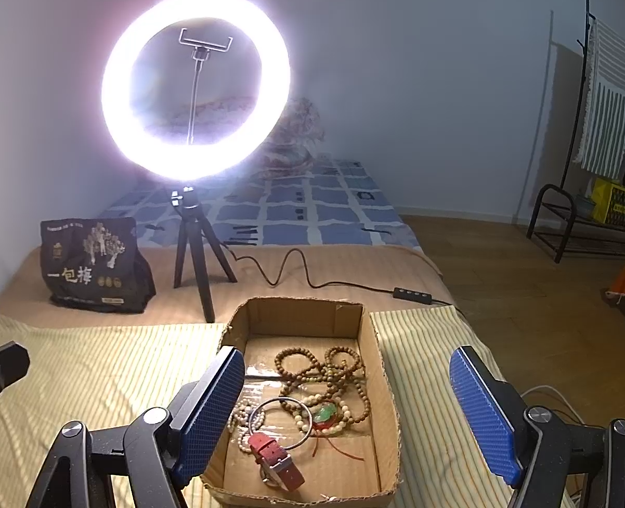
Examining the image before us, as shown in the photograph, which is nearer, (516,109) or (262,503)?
(262,503)

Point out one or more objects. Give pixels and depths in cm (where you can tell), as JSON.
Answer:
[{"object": "shallow cardboard box", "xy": [387, 402], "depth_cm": 29.0}, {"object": "black snack bag", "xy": [93, 264], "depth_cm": 45.8}, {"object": "tripod", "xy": [197, 251], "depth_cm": 46.4}, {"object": "striped cloth", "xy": [119, 365], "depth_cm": 36.7}, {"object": "green pendant", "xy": [326, 415], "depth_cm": 31.9}, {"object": "metal bangle", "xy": [280, 420]}]

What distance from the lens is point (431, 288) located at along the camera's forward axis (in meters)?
0.57

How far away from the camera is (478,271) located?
4.234 ft

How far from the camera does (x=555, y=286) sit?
1.18 metres

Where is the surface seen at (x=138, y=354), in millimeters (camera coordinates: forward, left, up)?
(390, 250, -138)

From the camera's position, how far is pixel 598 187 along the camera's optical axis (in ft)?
4.38

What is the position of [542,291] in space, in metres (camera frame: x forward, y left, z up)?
(1.150, -1.010, -0.160)

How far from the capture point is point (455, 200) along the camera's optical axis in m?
1.80

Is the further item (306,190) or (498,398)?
(306,190)

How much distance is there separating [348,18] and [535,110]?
4.063ft

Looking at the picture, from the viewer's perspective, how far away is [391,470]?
23.5 cm

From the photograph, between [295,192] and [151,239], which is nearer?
[151,239]

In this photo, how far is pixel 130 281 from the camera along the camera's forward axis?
0.45m

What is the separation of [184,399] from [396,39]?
1.77 m

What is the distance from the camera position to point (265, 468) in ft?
0.83

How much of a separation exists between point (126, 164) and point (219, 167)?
0.93 metres

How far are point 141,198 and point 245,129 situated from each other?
31.91 inches
